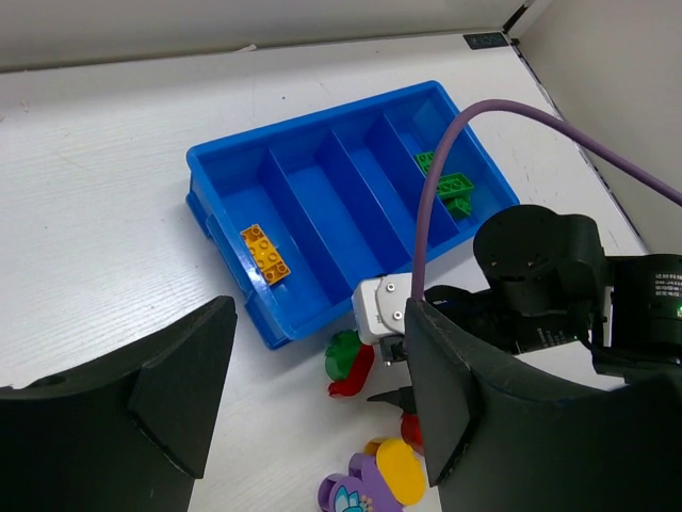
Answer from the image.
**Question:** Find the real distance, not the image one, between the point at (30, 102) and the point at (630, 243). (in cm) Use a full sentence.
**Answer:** The distance from the point at (30, 102) to the point at (630, 243) is 88.3 centimetres.

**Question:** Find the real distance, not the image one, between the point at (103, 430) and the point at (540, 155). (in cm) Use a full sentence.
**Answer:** The distance from the point at (103, 430) to the point at (540, 155) is 77.7 centimetres.

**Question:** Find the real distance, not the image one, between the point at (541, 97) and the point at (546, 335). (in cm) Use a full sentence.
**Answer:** The distance from the point at (541, 97) to the point at (546, 335) is 62.8 centimetres.

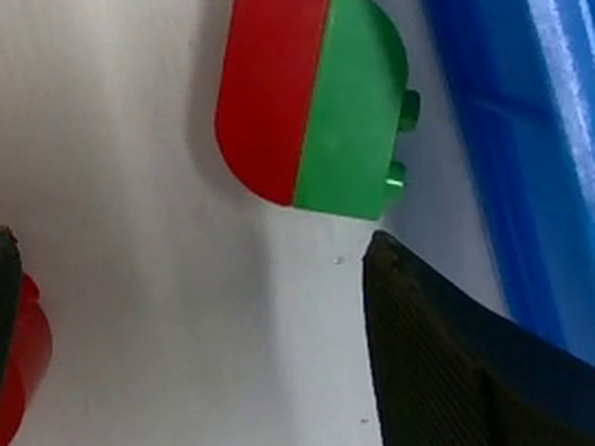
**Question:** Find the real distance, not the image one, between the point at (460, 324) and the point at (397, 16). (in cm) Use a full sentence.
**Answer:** The distance from the point at (460, 324) to the point at (397, 16) is 11.9 centimetres.

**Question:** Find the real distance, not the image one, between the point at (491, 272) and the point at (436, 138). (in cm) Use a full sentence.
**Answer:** The distance from the point at (491, 272) to the point at (436, 138) is 3.8 centimetres.

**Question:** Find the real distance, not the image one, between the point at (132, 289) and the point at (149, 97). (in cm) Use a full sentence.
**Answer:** The distance from the point at (132, 289) to the point at (149, 97) is 5.0 centimetres.

